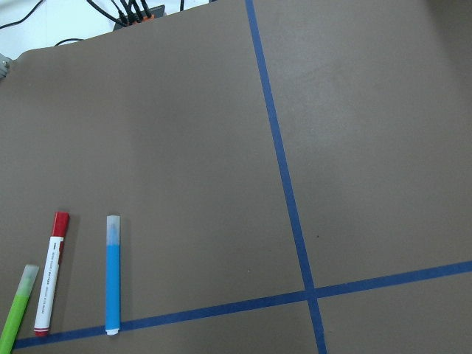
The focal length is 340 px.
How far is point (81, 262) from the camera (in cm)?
41.6
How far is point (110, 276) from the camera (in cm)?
39.6
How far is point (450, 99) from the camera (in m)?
0.387
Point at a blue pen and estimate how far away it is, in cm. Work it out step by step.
Position in the image: (112, 302)
Edges: (112, 215), (112, 335)
Span in pixels = 335 - 215 = 120 px
Actual span ≈ 13.5 cm
Distance = focal length × actual span / span in pixels = 340 × 13.5 / 120 = 38.2 cm
